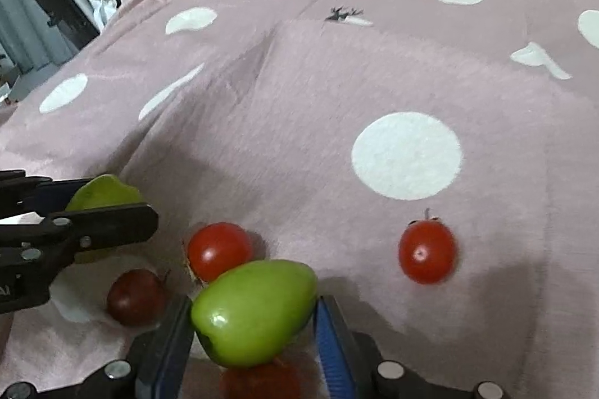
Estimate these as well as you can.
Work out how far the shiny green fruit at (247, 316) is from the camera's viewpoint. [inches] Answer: 4.0 inches
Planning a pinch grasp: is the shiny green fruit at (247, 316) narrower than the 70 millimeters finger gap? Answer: yes
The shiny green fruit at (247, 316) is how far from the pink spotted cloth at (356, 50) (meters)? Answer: 0.222 meters
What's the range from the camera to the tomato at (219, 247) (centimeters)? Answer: 15.5 centimeters
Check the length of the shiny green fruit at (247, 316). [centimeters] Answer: 4.4 centimeters
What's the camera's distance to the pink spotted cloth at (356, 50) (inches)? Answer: 9.3 inches
